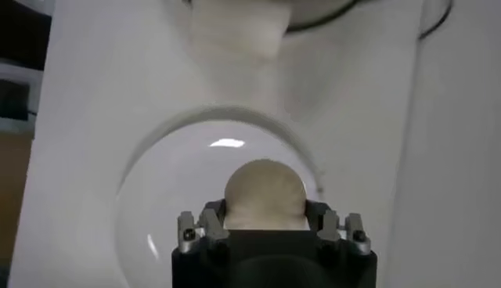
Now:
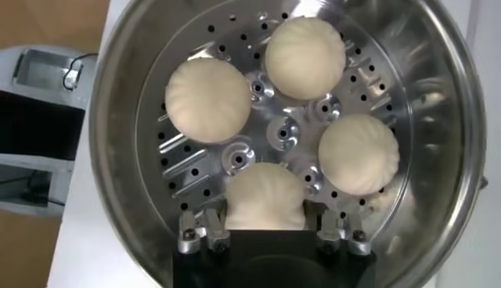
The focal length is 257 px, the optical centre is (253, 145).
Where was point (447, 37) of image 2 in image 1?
out of view
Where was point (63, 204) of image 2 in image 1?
[35, 115]
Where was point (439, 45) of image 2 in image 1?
out of view
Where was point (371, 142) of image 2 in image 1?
out of view
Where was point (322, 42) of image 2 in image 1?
out of view
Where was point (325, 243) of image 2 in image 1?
on the gripper
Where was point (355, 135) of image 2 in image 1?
out of view
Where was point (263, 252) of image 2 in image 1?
on the gripper
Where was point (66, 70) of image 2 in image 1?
out of view
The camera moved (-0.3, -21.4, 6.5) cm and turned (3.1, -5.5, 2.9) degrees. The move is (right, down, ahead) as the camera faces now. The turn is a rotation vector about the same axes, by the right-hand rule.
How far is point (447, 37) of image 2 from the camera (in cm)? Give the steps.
In image 1: out of view, so can't triangulate
Depth ≈ 19.4 cm
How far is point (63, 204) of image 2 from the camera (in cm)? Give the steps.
In image 1: (35, 115)
Lens distortion: small
Corrected for the turn = (35, 115) rotated by (-3.1, 5.5, -2.9) degrees = (74, 140)
Disparity in y = 140 - 204 = -64 px
Pixels from centre = 140 - 145 = -5 px
Depth = (focal length * move down - pixels from centre * move ahead) / disparity = (257 * (-21.4) - (-5) * 6.5) / (-64) = (-5499.8 - (-32.5)) / (-64) = -5467.3 / (-64) = 85.4 cm
